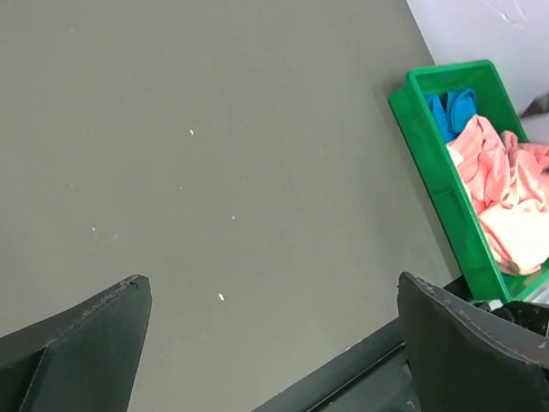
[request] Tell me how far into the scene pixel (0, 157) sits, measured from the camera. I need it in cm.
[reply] Around 38.0 centimeters.
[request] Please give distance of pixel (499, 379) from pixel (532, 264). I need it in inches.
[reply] It's about 27.5 inches.
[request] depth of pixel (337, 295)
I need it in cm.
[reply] 52.9 centimeters or so.
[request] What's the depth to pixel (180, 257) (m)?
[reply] Approximately 0.439 meters.
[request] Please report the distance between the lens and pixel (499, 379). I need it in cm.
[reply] About 8.0 centimeters from the camera.
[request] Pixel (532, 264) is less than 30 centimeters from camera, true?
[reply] No.
